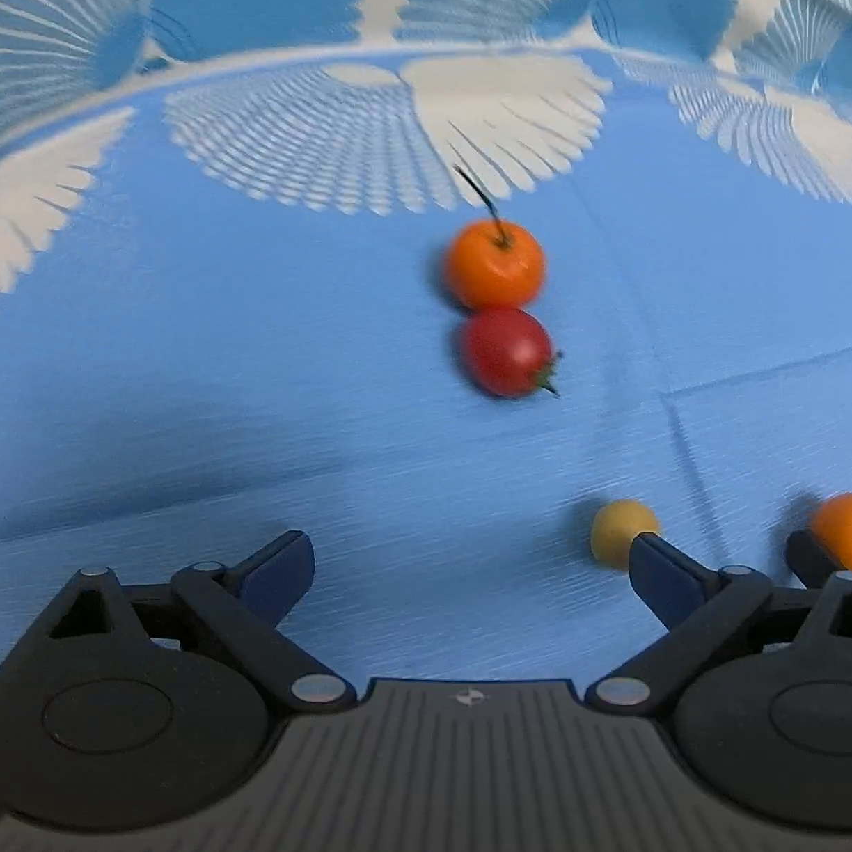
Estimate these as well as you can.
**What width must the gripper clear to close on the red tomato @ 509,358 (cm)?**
3.2

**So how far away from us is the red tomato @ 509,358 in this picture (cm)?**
17.5

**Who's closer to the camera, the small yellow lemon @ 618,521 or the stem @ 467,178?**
small yellow lemon

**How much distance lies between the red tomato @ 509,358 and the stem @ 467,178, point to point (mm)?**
108

